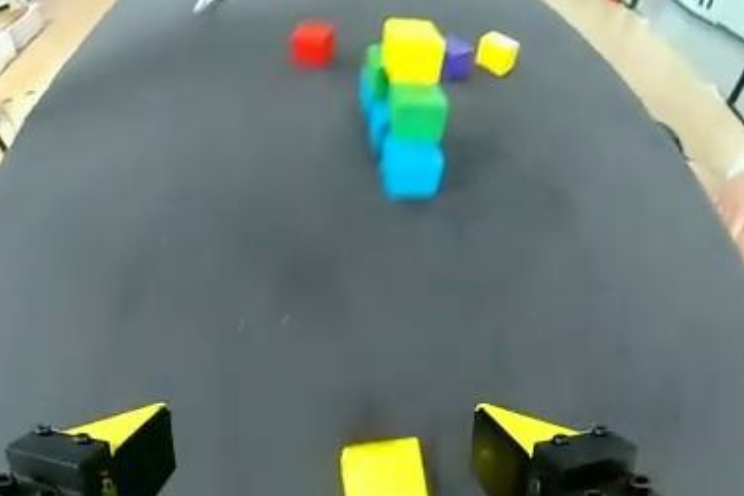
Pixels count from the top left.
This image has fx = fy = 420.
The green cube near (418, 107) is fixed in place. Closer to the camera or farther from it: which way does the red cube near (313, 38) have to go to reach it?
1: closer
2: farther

1

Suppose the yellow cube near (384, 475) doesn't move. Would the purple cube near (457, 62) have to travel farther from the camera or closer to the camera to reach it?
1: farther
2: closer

2

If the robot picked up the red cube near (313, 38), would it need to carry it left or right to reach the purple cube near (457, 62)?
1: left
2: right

2

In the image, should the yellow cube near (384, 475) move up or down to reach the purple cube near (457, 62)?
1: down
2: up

2

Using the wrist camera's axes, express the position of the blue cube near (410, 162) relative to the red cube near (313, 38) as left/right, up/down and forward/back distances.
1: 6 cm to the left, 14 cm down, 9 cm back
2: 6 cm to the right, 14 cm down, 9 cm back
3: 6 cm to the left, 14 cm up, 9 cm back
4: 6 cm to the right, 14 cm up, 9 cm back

2

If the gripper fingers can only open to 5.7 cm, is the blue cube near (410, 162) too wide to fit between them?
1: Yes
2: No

2

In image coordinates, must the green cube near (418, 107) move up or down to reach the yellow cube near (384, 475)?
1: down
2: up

1

